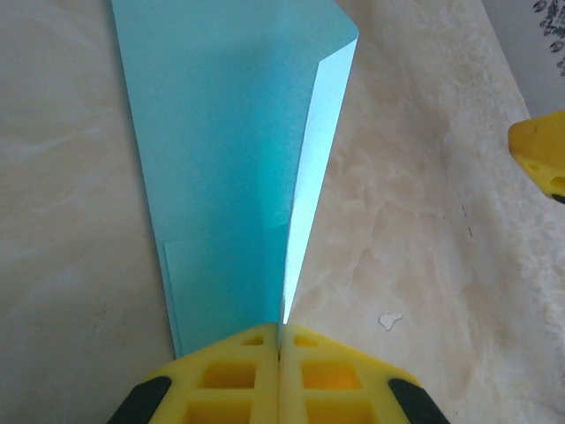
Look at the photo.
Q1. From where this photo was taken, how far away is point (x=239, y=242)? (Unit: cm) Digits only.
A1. 10.5

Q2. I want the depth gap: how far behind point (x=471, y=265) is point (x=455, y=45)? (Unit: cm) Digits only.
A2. 10.4

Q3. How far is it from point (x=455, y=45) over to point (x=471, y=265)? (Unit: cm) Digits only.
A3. 21.6

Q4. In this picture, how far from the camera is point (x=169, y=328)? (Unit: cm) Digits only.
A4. 8.7

